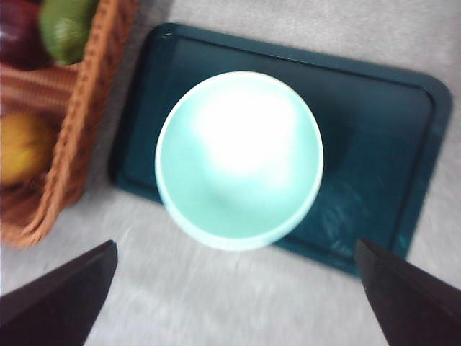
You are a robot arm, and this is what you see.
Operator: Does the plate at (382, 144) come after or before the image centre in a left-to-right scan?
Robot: after
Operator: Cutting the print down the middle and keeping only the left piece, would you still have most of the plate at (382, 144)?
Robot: no
